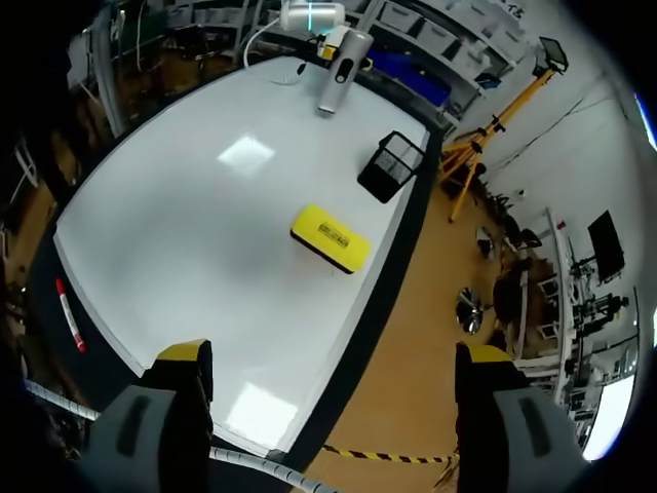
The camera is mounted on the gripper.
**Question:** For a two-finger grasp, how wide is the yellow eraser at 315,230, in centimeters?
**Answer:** roughly 5 cm

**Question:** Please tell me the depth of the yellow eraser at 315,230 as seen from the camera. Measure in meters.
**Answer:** roughly 0.29 m

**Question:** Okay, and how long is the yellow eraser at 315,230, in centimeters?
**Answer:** roughly 11 cm

